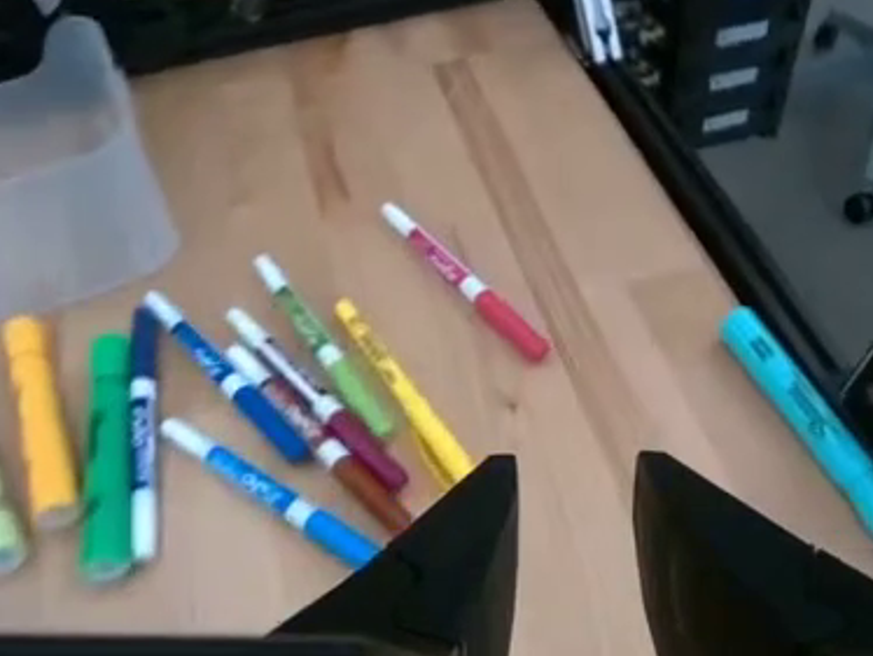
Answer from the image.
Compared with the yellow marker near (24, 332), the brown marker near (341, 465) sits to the right in the photo.
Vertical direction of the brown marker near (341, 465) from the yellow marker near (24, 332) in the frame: down
